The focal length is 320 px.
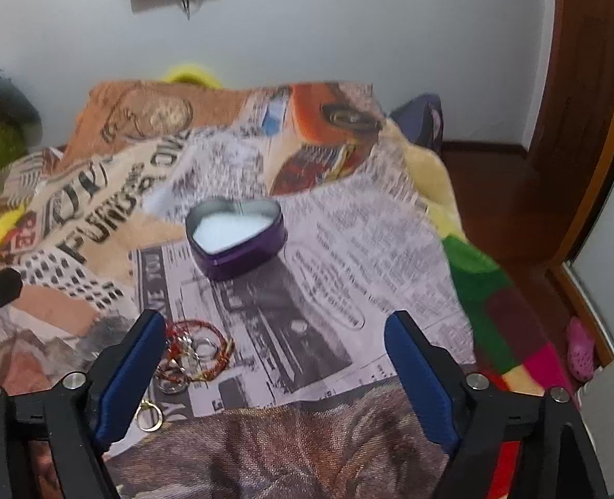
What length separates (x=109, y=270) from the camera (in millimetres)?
277

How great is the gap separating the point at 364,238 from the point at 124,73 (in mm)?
1486

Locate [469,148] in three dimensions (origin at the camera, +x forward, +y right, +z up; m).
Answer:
(1.744, 1.026, 0.606)

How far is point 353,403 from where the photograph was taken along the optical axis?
18.7cm

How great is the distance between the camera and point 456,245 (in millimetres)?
323

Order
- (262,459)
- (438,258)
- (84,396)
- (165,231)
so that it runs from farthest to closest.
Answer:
1. (165,231)
2. (438,258)
3. (262,459)
4. (84,396)

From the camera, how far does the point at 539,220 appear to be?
1.323m

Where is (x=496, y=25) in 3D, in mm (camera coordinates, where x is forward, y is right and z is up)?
(1197, 1083, 1179)

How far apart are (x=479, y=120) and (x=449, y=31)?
1.938ft

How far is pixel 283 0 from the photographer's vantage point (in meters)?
1.086

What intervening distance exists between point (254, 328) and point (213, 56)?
140.2 cm

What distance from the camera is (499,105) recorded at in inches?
61.27

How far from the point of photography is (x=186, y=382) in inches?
7.68

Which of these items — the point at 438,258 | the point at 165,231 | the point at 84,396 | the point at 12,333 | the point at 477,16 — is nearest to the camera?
the point at 84,396

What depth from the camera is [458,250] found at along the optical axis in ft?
1.045

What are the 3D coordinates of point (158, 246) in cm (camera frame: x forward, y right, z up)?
(32.3, -16.1, 0.2)

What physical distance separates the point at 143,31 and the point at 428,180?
137.1 centimetres

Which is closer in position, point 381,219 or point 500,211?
point 381,219

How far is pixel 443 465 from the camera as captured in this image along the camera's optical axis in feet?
0.514

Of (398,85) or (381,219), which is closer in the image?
(381,219)

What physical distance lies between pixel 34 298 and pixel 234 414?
0.678 feet

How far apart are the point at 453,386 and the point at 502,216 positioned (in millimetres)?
1566

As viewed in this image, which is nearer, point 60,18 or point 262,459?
point 262,459
